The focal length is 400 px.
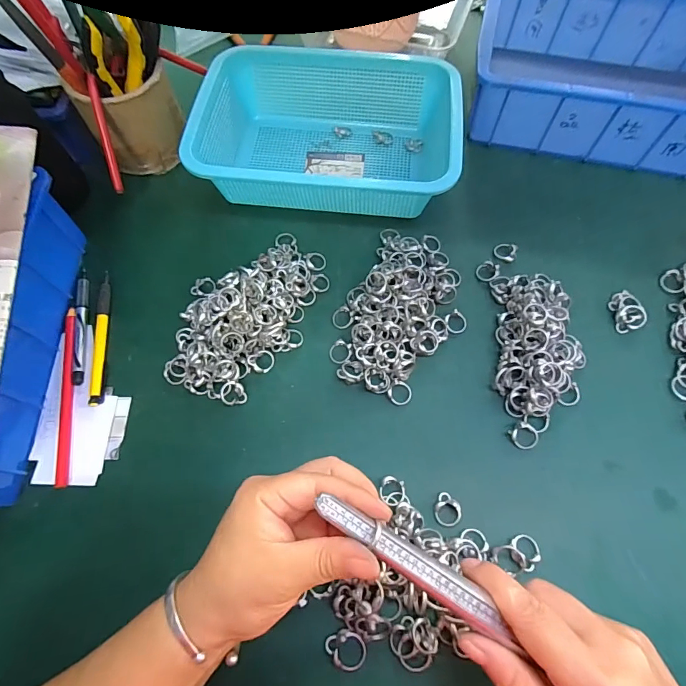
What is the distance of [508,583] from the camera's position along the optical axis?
0.712 ft

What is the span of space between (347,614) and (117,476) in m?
0.215

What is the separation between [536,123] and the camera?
0.450 m

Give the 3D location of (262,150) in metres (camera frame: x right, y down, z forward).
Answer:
(-0.095, -0.227, 0.477)

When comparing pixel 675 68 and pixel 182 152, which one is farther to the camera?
pixel 675 68

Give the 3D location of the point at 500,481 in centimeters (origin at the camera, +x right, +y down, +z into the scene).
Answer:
(12.9, 11.4, 33.1)

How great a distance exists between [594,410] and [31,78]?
61.9cm

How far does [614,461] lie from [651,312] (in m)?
0.157

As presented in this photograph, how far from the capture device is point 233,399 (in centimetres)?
35.7

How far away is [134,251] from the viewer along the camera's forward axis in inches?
16.71

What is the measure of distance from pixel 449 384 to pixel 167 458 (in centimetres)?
25.3

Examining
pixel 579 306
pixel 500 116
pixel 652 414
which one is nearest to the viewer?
pixel 652 414

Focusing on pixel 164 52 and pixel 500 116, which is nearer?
pixel 164 52

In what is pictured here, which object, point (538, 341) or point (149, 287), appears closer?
point (538, 341)

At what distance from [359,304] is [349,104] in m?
0.266

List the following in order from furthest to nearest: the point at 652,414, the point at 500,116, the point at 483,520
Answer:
the point at 500,116
the point at 652,414
the point at 483,520

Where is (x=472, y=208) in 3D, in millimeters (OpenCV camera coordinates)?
(145, -150, 453)

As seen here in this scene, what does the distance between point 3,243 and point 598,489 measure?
49.8cm

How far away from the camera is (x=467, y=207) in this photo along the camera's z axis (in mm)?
454

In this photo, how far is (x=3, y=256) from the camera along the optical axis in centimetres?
29.5

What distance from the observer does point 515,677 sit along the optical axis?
20.4 cm

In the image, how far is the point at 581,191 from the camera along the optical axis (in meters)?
0.459

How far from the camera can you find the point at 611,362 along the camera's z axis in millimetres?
375
